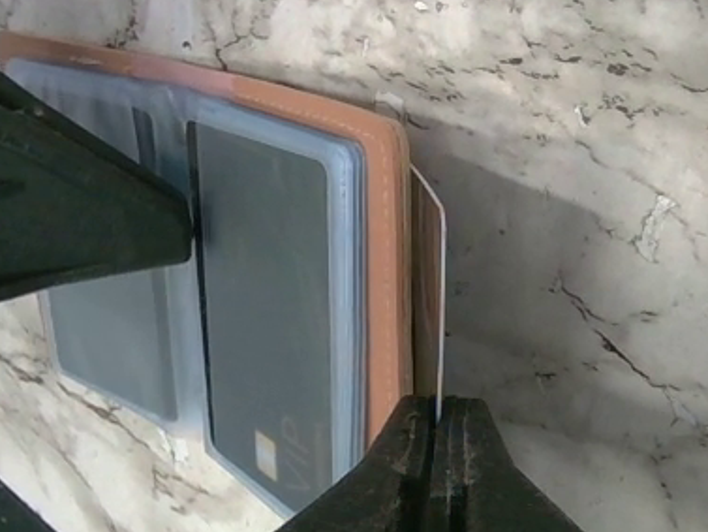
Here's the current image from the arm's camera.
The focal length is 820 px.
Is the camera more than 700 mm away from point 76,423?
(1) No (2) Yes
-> 1
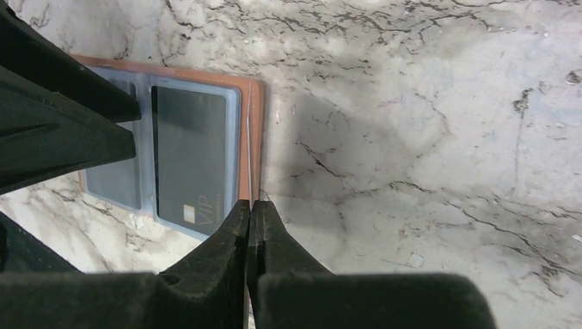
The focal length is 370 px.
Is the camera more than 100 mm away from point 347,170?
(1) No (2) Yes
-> 2
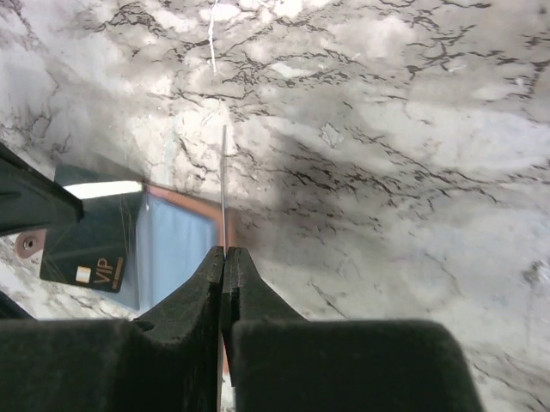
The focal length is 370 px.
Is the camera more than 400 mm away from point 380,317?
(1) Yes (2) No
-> 2
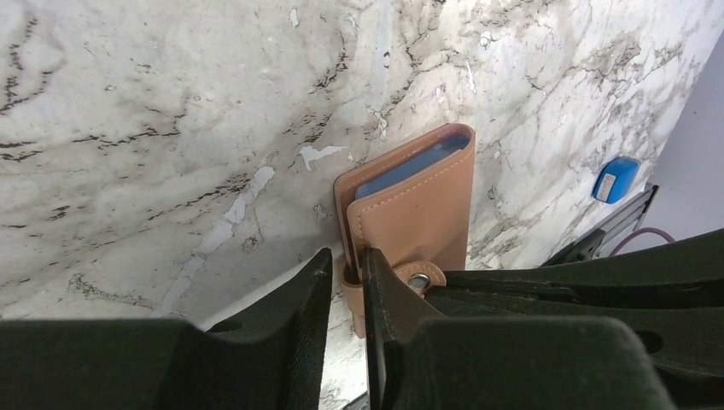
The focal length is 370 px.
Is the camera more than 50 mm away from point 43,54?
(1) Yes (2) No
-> 1
